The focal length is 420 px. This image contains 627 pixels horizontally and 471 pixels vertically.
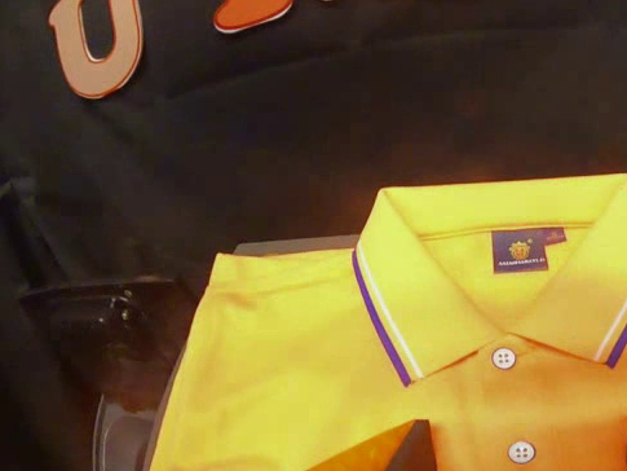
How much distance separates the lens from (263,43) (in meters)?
0.567

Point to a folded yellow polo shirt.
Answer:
(530, 364)

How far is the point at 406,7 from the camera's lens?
0.474 metres

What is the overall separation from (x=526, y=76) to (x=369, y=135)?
255 millimetres

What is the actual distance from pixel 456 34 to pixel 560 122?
22.0cm

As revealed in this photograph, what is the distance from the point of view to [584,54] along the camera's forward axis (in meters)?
0.430

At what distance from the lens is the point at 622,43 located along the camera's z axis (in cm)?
39.4

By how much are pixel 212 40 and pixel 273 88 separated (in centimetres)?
15.0

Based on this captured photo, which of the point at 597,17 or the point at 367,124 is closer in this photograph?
the point at 597,17

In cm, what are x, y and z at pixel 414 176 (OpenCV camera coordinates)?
(16.1, -10.9, 65.9)

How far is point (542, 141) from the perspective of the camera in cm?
54.5

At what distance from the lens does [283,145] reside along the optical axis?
68.5 centimetres

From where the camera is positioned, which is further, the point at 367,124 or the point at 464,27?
the point at 367,124

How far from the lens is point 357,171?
2.239 ft

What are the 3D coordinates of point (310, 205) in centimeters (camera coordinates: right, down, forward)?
(-0.6, -6.1, 76.1)

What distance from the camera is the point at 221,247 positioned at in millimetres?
908

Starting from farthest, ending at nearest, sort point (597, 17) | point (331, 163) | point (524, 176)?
point (331, 163)
point (524, 176)
point (597, 17)

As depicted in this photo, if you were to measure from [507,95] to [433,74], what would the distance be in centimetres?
11.2
